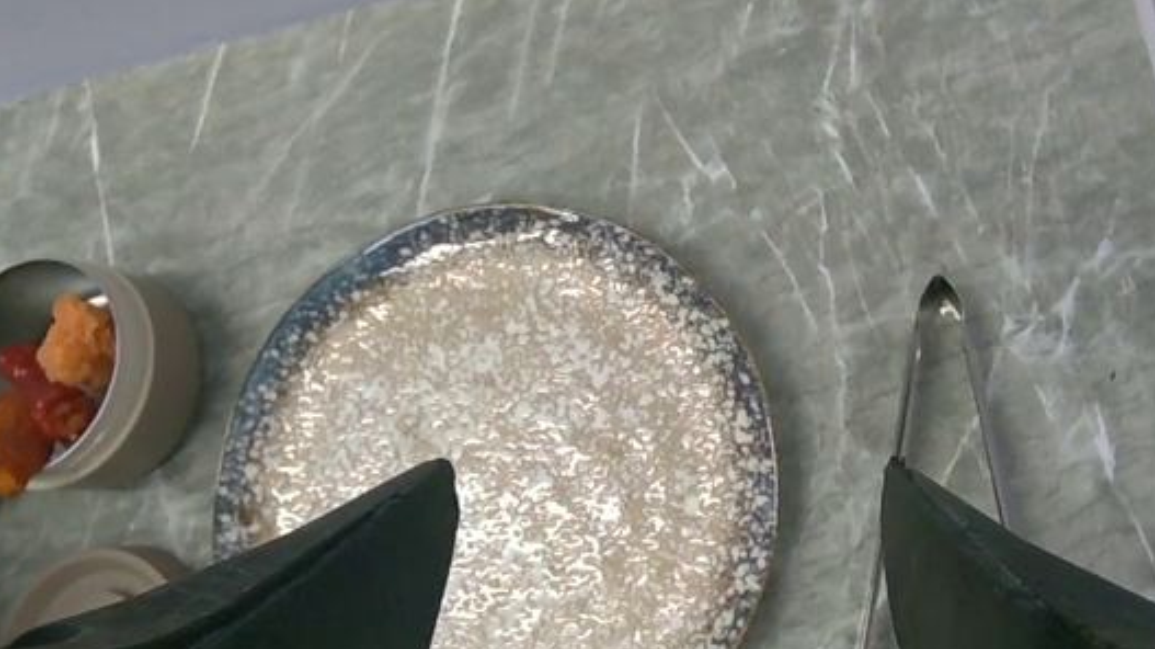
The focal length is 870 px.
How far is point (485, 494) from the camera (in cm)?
40.4
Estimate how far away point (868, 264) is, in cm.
39.8
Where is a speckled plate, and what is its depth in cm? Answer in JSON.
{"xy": [533, 347], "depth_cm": 41.2}
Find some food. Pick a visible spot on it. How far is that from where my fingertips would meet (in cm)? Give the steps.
Where the fingertips would meet: at (662, 484), depth ≈ 14.9 cm
Food: at (79, 343), depth ≈ 39.4 cm
Ahead = object depth - fingertip depth = 39.4 - 14.9 = 24.5 cm
Right of the fingertips ≈ -27.8 cm
Down from the fingertips ≈ -3.4 cm
Distance = √(ahead² + right² + down²) = √(24.5² + (-27.8)² + (-3.4)²) = 37.2 cm
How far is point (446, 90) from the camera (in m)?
0.457
